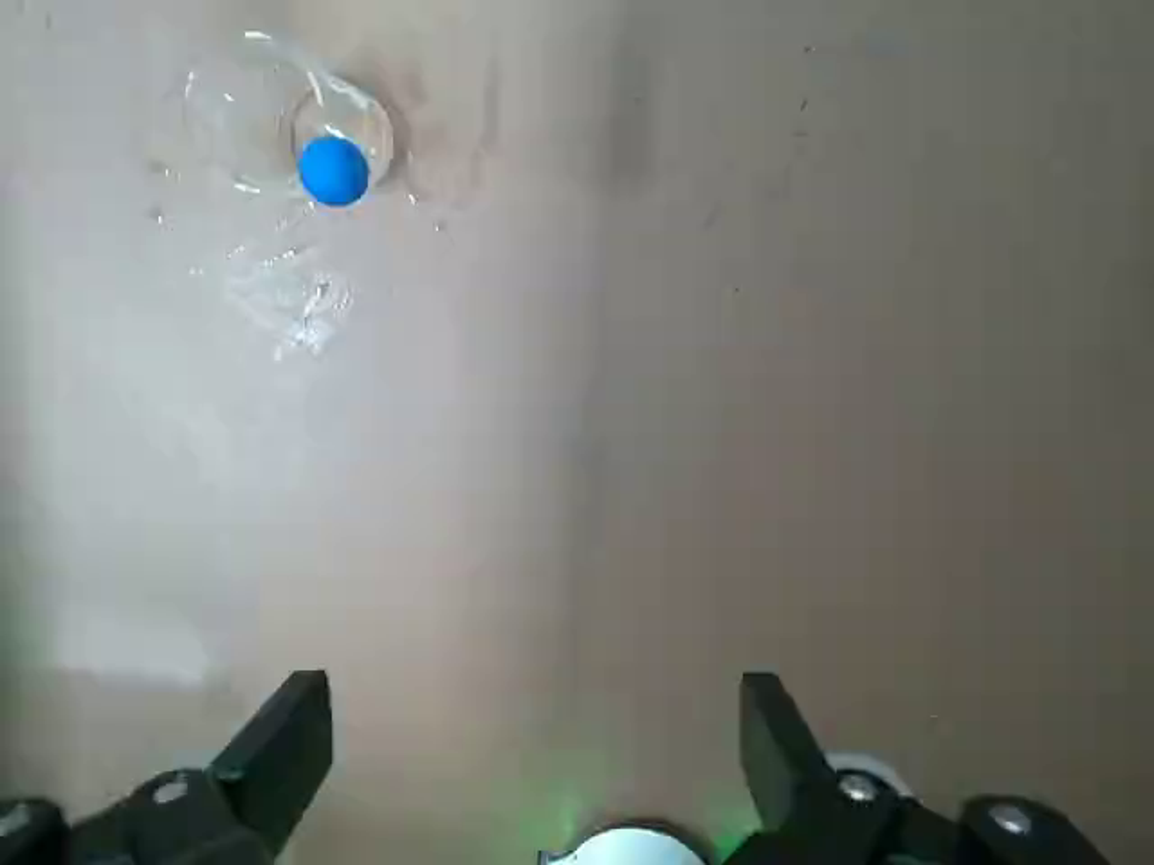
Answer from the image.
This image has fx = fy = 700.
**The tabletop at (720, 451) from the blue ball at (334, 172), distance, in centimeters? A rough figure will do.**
Just about 35 cm.

